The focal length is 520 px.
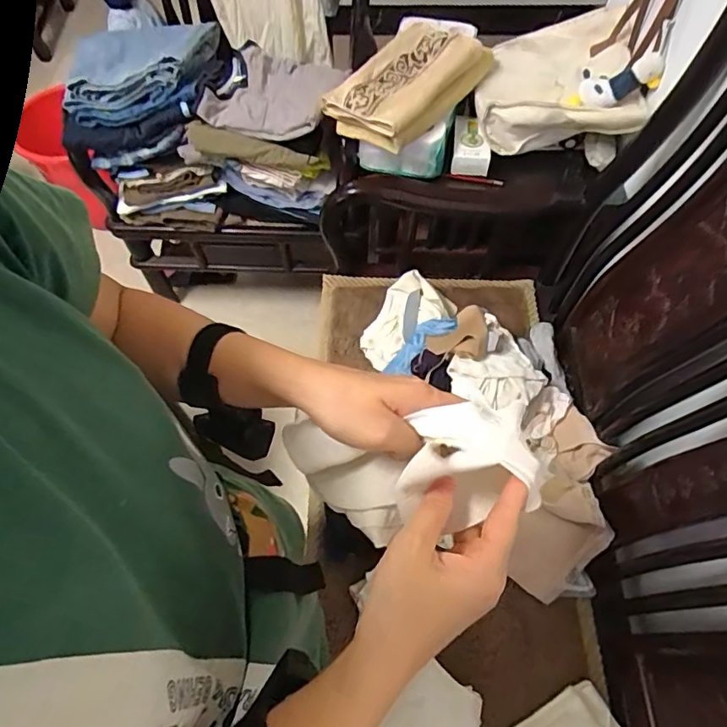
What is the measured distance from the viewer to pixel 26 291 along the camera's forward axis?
26.6 centimetres

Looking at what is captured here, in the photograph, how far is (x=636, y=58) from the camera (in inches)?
39.99

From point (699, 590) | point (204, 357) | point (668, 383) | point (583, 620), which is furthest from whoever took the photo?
point (583, 620)

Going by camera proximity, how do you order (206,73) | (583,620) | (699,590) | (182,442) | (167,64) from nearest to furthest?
(182,442) < (699,590) < (583,620) < (167,64) < (206,73)

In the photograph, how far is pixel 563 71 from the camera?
114.1 cm

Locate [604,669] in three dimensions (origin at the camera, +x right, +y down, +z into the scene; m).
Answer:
(0.409, 0.519, 0.884)

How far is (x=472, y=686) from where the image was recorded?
833 millimetres

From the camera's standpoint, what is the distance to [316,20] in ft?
4.64

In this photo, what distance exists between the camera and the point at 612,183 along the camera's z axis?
1029mm

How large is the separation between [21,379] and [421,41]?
1135 mm

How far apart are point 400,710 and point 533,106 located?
112.6 centimetres

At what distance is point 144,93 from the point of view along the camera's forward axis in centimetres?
111.5

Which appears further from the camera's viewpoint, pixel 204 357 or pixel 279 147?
pixel 279 147

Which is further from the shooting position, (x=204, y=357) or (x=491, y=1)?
(x=491, y=1)

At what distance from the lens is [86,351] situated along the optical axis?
297mm

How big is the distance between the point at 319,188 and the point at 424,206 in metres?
0.33

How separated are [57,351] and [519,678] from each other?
0.89 m

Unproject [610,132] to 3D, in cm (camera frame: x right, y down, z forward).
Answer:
(49.8, -46.6, 105.2)

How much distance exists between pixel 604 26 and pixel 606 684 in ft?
4.37

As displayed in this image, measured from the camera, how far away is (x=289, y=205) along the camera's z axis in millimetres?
1306

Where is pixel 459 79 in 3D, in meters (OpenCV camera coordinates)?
(0.196, -0.580, 1.068)

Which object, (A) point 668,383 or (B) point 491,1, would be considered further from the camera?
(B) point 491,1

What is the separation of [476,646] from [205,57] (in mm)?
1357
